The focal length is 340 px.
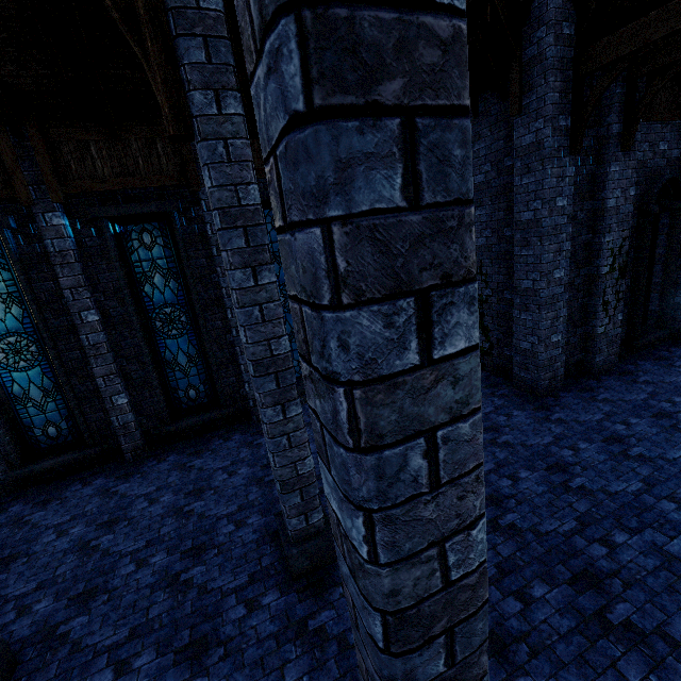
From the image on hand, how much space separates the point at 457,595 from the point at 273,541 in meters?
4.92

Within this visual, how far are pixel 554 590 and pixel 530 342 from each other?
5.35m

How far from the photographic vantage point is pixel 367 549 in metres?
1.06

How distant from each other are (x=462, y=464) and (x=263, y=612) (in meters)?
4.65

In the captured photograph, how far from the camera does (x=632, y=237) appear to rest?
8641 millimetres

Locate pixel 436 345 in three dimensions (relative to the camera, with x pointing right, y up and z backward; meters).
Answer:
(0.27, -0.01, -0.94)

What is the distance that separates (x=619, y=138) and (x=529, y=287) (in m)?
3.60

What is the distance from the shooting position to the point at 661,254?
30.4ft

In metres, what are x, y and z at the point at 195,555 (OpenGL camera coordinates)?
(-2.25, -3.33, -5.27)

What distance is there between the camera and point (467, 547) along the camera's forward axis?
3.81 feet

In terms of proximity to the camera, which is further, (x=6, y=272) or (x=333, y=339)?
(x=6, y=272)

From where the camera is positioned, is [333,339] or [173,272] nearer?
[333,339]

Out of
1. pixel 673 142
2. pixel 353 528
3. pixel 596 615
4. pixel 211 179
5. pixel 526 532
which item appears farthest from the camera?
pixel 673 142

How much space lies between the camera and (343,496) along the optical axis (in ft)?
3.56

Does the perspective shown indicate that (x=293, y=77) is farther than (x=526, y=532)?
No

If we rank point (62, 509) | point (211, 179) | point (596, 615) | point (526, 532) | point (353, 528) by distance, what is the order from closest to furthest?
1. point (353, 528)
2. point (211, 179)
3. point (596, 615)
4. point (526, 532)
5. point (62, 509)

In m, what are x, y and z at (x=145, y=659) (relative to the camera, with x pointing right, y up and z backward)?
(-2.28, -3.73, -3.98)

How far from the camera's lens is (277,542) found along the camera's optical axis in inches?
209

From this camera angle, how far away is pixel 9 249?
21.5ft

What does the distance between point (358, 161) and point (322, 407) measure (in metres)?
0.68

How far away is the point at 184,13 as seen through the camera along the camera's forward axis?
9.70ft

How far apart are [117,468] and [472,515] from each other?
9110 millimetres

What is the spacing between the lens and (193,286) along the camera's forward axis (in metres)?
7.89
